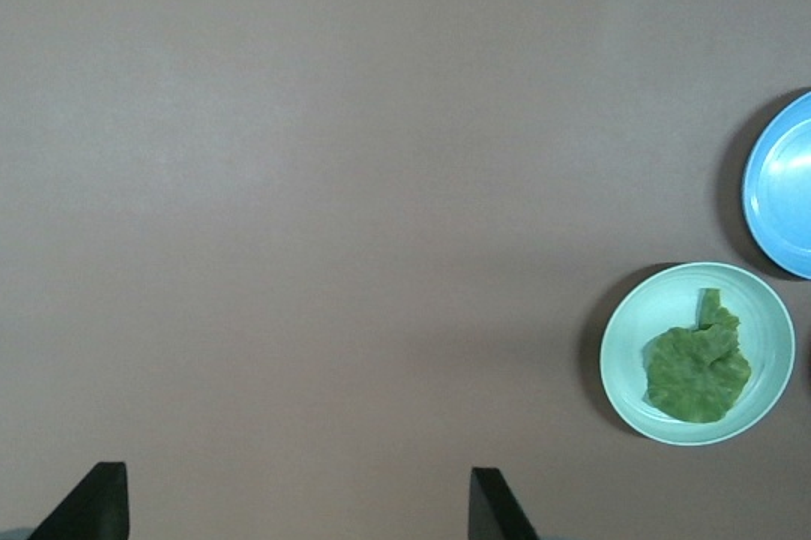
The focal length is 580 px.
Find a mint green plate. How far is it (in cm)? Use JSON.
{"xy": [663, 303], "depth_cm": 61.5}
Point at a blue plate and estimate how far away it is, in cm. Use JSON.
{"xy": [778, 164], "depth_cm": 58.9}
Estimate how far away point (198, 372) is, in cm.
65.5
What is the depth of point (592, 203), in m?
0.608
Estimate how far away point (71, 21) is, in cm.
60.3
